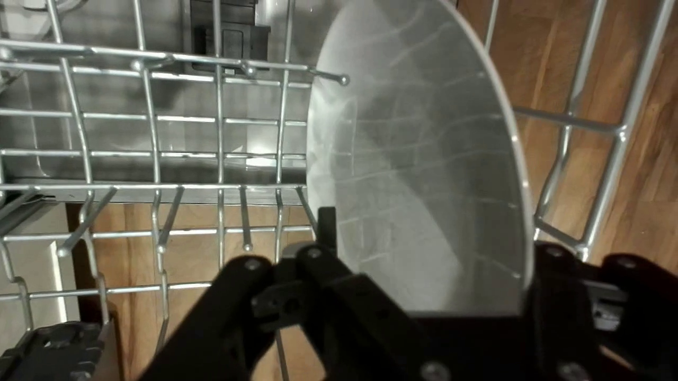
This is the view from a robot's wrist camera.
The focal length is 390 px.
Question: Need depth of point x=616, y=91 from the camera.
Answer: The z-distance from the camera to point x=616, y=91 is 1.001m.

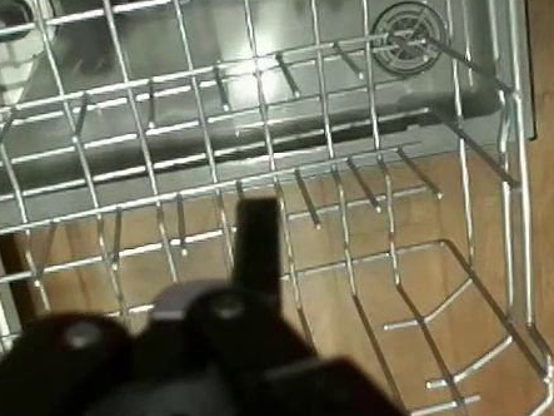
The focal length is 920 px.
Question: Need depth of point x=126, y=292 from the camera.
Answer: The z-distance from the camera to point x=126, y=292 is 1.305m.

